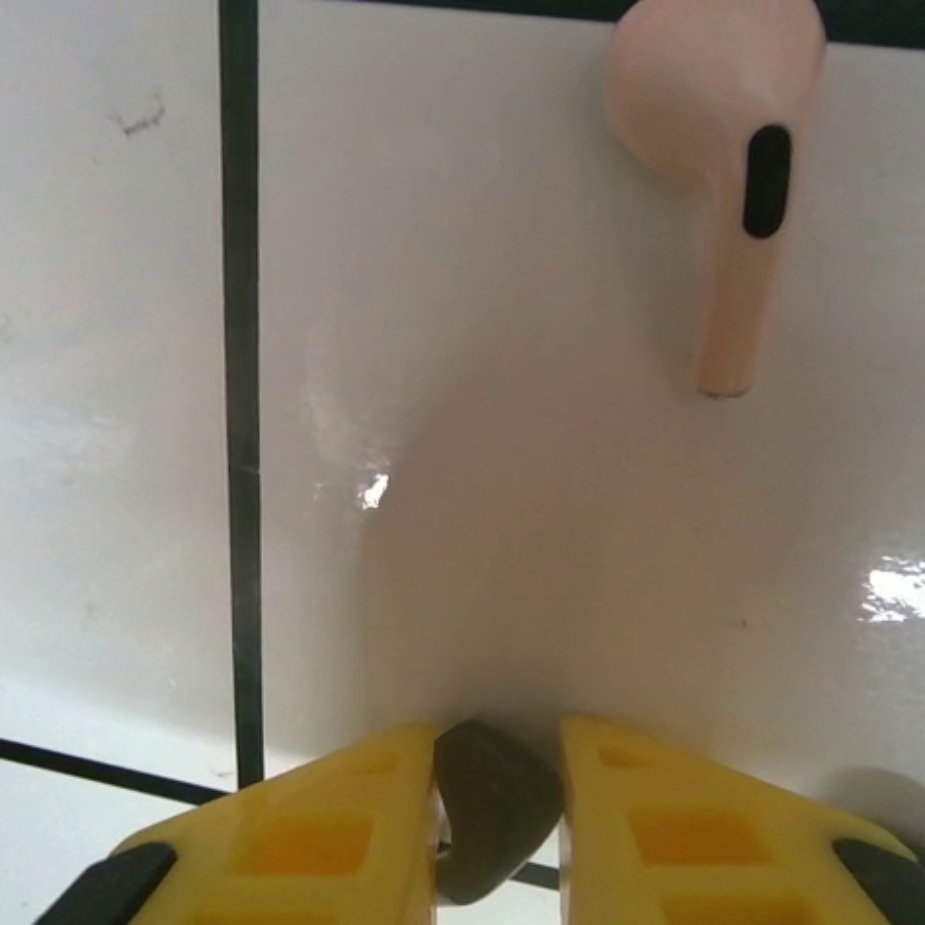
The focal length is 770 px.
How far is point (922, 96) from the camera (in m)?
0.062
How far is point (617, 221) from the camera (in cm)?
7.0
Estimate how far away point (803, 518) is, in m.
0.077
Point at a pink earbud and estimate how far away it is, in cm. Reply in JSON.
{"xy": [717, 137], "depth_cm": 5.6}
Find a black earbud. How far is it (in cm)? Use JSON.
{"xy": [492, 810], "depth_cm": 8.8}
